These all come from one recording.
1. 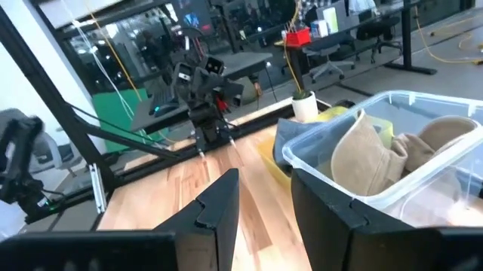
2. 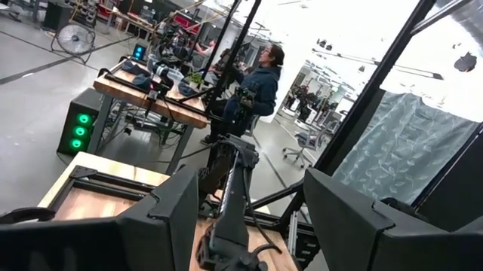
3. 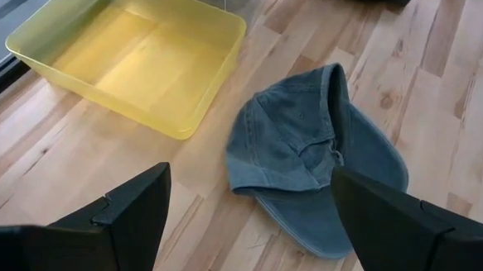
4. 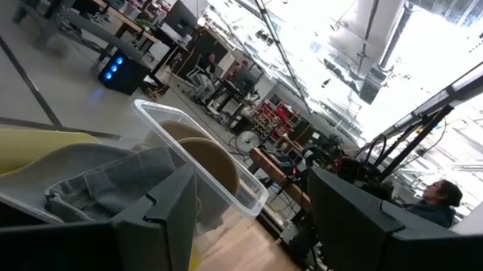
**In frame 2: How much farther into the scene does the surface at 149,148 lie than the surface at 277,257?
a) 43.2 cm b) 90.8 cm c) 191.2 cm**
c

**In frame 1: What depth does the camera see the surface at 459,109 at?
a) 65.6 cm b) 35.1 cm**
b

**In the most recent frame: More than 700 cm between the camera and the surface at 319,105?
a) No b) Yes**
a

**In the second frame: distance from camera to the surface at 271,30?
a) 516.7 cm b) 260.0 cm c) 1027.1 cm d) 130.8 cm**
a

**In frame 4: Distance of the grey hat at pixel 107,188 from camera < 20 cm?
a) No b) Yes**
a

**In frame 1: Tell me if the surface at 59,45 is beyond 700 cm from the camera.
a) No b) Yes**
a

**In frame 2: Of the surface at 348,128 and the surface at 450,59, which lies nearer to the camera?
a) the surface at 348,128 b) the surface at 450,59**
a

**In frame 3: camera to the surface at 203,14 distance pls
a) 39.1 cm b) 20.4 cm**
a

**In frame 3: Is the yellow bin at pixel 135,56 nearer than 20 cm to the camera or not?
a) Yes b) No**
b

